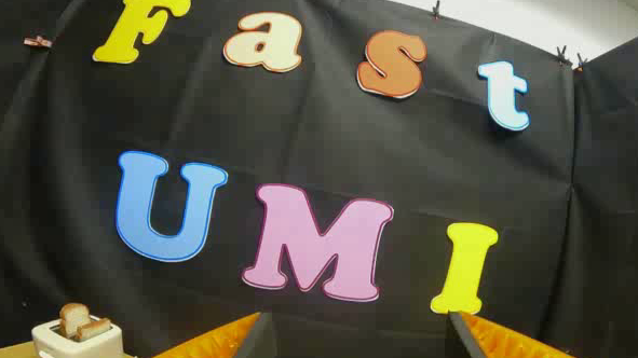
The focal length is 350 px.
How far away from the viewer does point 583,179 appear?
90.7 cm

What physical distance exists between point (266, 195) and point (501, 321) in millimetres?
754

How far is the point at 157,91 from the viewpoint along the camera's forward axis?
3.067ft

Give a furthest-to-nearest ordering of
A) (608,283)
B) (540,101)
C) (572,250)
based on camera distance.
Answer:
1. (540,101)
2. (572,250)
3. (608,283)

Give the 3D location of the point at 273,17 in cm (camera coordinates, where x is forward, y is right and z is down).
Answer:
(100.9, -15.9, -58.0)

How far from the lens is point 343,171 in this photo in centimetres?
90.0

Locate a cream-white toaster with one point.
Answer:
[76,349]

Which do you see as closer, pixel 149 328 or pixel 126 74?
pixel 149 328

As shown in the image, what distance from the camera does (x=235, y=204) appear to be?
2.854 ft

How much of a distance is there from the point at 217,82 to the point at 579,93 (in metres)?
1.246

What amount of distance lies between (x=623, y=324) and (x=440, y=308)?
0.518 metres

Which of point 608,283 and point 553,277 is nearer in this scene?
point 608,283

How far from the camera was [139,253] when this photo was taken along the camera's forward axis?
832 millimetres

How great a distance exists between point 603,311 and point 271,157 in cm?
103.0

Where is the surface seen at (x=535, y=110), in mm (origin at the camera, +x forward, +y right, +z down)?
(979, 701, -258)

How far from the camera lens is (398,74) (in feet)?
3.224

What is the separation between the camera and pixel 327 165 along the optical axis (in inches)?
35.52

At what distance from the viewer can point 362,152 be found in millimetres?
915
